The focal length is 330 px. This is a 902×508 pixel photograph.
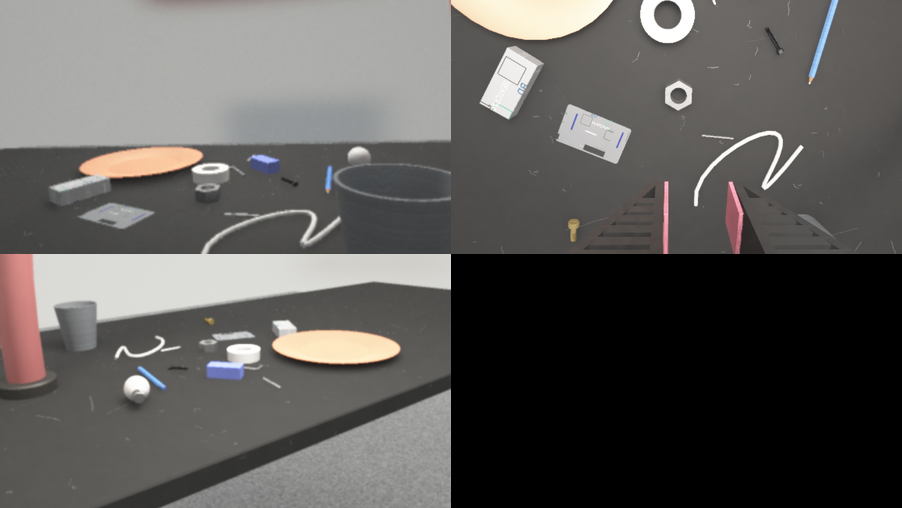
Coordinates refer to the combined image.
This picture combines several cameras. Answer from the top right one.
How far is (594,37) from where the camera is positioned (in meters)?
0.387

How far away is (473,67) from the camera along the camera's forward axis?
39.6 cm

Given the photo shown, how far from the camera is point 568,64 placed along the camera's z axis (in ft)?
1.302

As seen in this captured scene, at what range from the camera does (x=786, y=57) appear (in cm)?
39.8

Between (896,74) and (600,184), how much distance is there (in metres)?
0.413

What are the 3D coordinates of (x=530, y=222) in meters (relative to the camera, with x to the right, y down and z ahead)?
(-0.209, 0.136, 0.468)

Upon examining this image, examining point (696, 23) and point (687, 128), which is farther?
point (687, 128)

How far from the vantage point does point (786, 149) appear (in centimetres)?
43.9

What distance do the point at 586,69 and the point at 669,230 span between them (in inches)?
10.01

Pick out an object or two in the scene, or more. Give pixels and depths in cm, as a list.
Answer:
- bolt (774, 41): 38.6 cm
- card (592, 134): 42.6 cm
- nut (674, 102): 40.0 cm
- pencil (825, 30): 38.2 cm
- box (511, 82): 38.0 cm

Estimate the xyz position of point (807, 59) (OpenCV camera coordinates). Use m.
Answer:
(0.163, -0.083, 0.400)

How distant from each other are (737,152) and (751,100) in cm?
7.3

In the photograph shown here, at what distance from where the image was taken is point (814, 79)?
1.339 feet

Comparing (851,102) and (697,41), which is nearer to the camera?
(697,41)

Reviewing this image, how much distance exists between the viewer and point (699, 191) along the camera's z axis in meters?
0.457

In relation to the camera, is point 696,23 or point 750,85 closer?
point 696,23

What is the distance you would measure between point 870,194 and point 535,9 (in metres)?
0.502

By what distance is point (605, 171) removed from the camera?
44.4 centimetres
